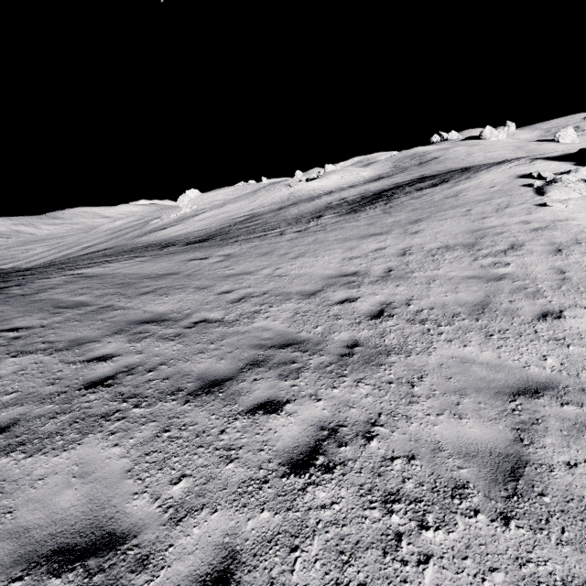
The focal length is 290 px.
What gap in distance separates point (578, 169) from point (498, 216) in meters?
6.96

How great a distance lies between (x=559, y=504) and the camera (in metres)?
2.87

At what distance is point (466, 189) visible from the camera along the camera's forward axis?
16.3 m

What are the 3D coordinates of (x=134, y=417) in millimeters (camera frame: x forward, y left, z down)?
(4375, 2372, 1853)

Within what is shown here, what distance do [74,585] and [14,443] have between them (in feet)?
8.30

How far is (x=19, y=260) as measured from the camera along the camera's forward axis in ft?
254

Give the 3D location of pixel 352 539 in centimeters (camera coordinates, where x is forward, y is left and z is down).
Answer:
(271, -55, 229)

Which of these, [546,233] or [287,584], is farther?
[546,233]

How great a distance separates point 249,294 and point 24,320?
6703 millimetres

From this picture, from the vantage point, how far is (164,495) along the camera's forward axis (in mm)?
3203

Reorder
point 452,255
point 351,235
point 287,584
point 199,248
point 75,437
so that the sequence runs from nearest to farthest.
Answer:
point 287,584
point 75,437
point 452,255
point 351,235
point 199,248

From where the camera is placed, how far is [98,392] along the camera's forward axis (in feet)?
16.6

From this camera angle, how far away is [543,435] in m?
3.60

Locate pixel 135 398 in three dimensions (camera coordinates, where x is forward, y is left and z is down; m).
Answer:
(4.80, 2.57, 1.73)

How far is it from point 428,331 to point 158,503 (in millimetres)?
5298

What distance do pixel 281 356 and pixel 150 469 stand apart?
2799mm

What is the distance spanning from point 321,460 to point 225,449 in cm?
122

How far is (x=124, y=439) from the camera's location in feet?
13.0

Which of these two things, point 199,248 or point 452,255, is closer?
point 452,255

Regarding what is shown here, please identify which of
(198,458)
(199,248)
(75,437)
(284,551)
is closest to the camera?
(284,551)

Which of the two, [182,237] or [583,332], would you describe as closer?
[583,332]

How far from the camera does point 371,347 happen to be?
228 inches

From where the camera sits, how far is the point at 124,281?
1284 centimetres
